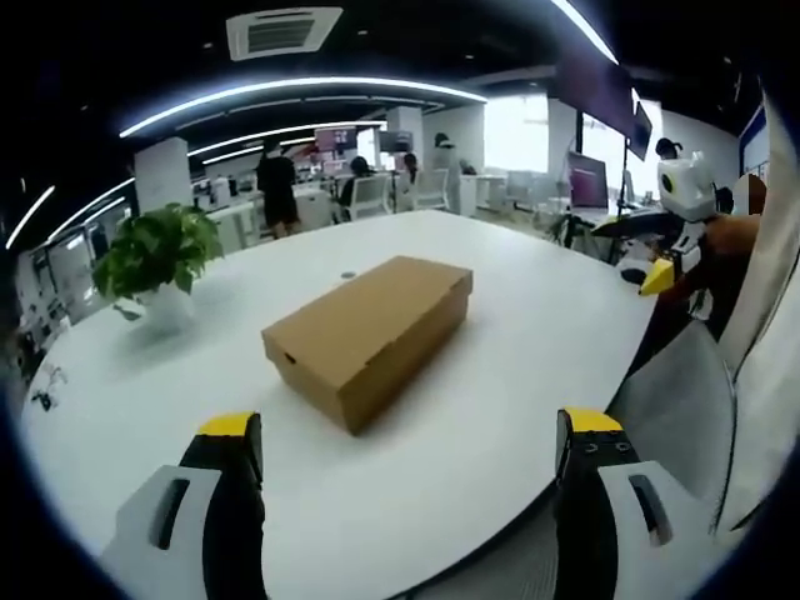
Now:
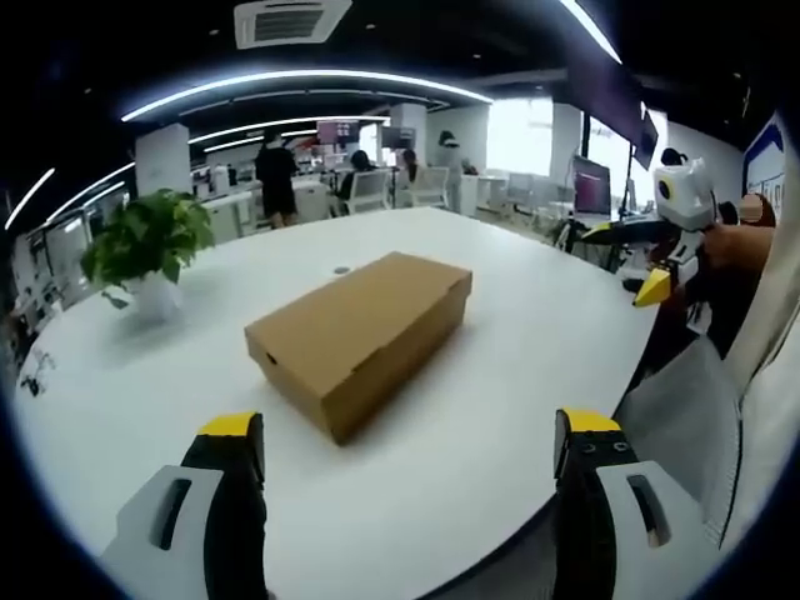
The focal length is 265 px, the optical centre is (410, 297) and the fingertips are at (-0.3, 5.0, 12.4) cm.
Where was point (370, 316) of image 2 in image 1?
[379, 315]
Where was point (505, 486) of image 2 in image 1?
[507, 474]
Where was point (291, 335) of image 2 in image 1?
[307, 336]
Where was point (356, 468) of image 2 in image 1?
[369, 458]
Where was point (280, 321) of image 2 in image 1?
[295, 324]
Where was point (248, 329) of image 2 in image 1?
[264, 332]
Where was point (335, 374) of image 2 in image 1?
[350, 367]
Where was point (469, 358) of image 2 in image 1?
[473, 352]
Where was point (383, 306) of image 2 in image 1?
[390, 306]
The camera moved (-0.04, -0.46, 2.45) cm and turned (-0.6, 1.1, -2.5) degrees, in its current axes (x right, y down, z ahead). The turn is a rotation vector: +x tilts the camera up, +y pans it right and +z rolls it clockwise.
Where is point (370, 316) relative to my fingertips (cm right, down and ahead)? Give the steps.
In image 1: (379, 315)
Lens distortion: small
Without the rotation = (379, 315) rotated by (0.6, -1.1, 2.5) degrees = (373, 311)
Parallax in y = 311 - 316 = -5 px, too small to triangulate
Depth by eye ~ 30.0 cm
Right of the camera = (x - centre x) * depth / focal length = (370 - 410) * 30.0 / 265 = -4.5 cm
Down from the camera = (y - centre y) * depth / focal length = (316 - 297) * 30.0 / 265 = 2.2 cm
From the fingertips = (right, down, depth) - fingertips = (-4.5, 2.2, 30.0) - (-0.3, 5.0, 12.4) = (-4.2, -2.8, 17.6) cm
Would closing now pinch that exact spot? no
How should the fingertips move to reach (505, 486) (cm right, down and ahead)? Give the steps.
In image 1: (507, 474)
Lens distortion: too large to triangulate
Depth by eye ~ 19.9 cm
Right of the camera ~ 9.4 cm
Down from the camera ~ 18.6 cm
From the fingertips = (right, down, depth) - fingertips = (9.4, 18.6, 19.9) - (-0.3, 5.0, 12.4) = (9.7, 13.6, 7.5) cm
Would closing now pinch that exact spot? no
